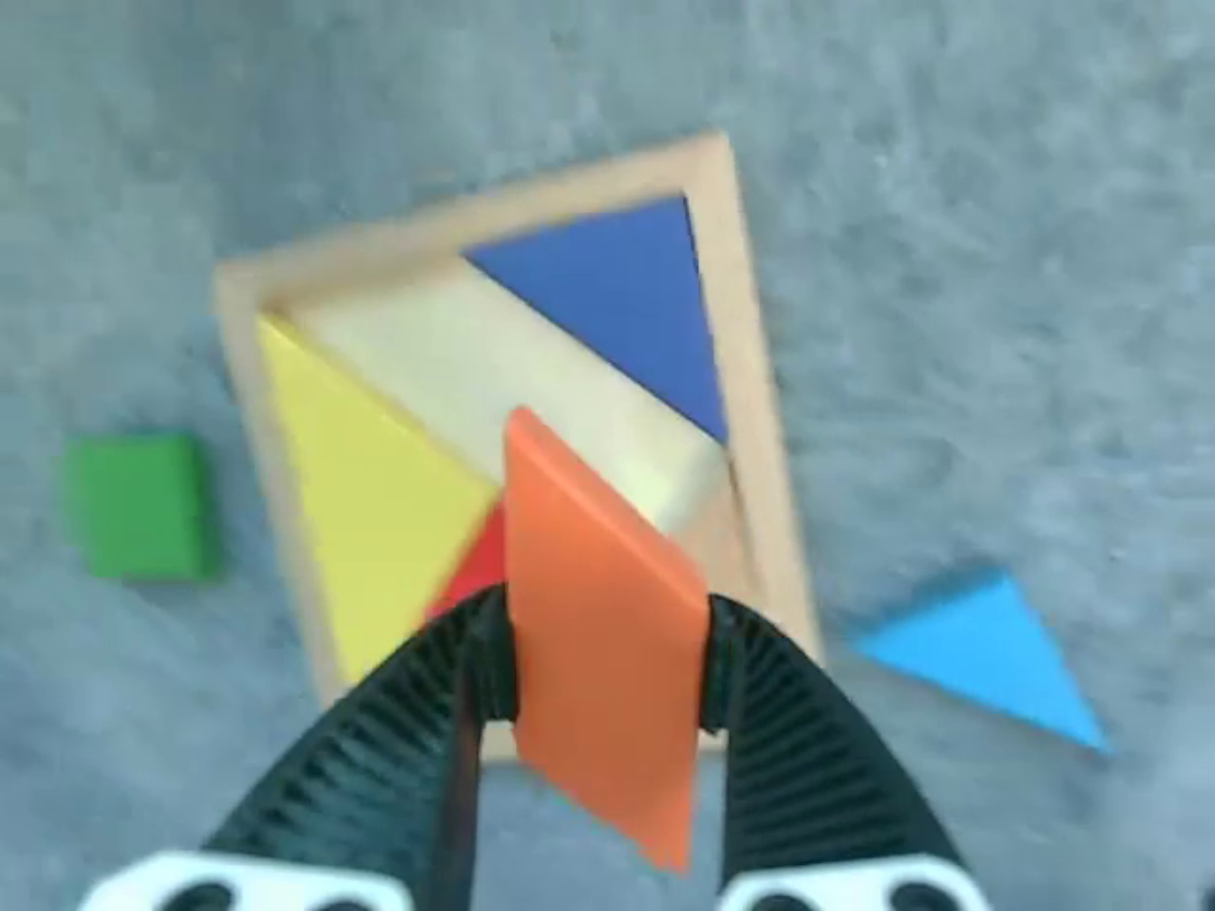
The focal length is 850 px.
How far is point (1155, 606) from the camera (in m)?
0.161
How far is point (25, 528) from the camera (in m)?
0.241
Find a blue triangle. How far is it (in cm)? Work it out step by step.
Location: (976, 644)
Edges: (980, 702), (1022, 602)
Size in the image = sqrt((1022 - 980)^2 + (702 - 602)^2) = 108 px
Physical size: about 2.1 cm
Distance from the camera = focal length * physical size / size in the image = 850 * 2.1 / 108 = 16.5 cm
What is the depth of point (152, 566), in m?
0.218
